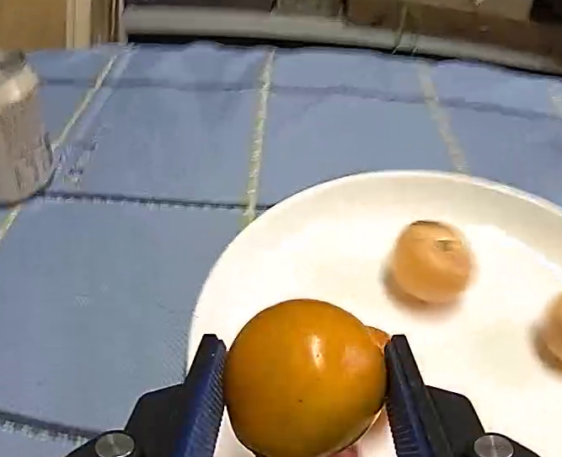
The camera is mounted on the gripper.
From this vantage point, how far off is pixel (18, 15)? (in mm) 1049 millimeters
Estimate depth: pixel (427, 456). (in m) 0.079 meters
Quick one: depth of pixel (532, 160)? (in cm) 40.0 centimeters
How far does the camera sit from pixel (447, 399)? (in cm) 9.2 centimeters
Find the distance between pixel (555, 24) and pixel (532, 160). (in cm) 102.3 centimeters
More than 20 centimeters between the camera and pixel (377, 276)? yep
